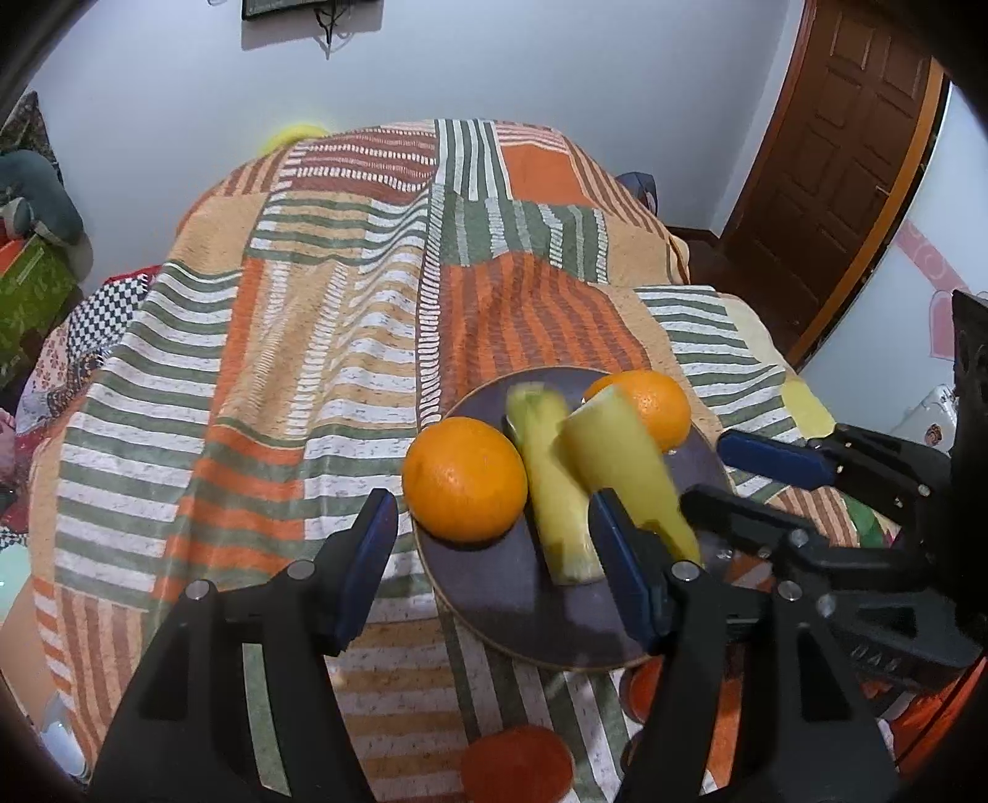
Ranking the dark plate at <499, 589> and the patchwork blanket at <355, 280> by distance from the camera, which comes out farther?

the patchwork blanket

